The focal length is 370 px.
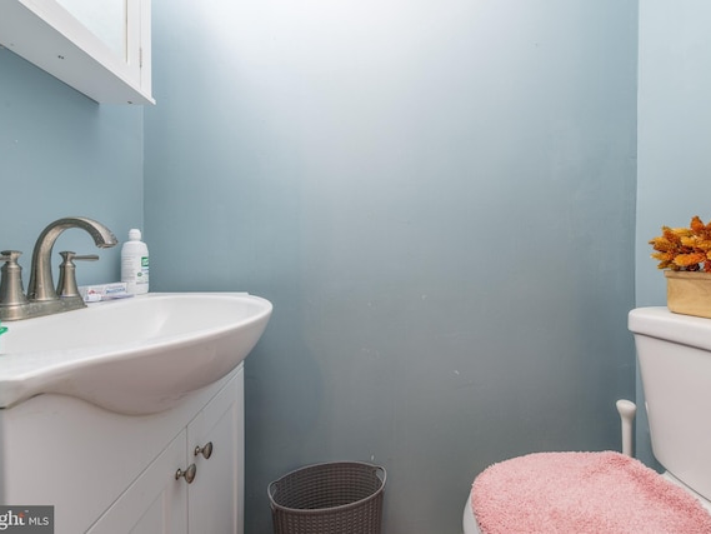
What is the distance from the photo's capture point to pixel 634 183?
119cm

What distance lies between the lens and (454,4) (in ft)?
3.73

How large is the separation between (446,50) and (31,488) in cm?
133

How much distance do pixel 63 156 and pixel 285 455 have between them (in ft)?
3.27

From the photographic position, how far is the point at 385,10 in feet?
3.70

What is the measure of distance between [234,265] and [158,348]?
74 centimetres

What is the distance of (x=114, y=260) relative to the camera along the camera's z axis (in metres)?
1.04

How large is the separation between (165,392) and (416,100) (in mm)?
1048

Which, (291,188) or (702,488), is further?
(291,188)

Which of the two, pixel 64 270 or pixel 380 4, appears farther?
pixel 380 4

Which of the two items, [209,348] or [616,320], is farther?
[616,320]

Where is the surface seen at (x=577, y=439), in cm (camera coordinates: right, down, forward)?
(74, 57, 119)

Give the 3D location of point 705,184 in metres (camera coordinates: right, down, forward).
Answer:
(0.96, -0.23, 0.98)

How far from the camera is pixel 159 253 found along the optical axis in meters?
1.14

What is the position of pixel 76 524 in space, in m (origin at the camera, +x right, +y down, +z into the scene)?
(-0.30, 0.28, 0.40)

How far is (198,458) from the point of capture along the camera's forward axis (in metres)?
0.70

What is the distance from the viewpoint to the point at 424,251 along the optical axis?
1158 millimetres

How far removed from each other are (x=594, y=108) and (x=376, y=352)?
42.0 inches

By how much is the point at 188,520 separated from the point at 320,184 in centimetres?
88

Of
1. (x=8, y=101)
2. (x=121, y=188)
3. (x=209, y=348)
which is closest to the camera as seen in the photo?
(x=209, y=348)

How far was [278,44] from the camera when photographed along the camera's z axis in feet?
3.67

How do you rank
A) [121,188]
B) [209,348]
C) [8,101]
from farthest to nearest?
1. [121,188]
2. [8,101]
3. [209,348]

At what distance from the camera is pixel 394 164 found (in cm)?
115
